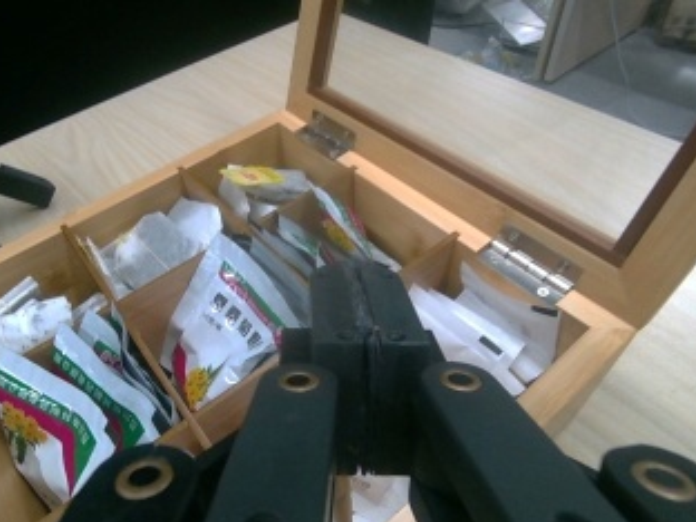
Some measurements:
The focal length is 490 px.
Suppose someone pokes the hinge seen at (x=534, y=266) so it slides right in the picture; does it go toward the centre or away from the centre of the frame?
away from the centre
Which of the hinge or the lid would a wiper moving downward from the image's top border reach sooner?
the lid
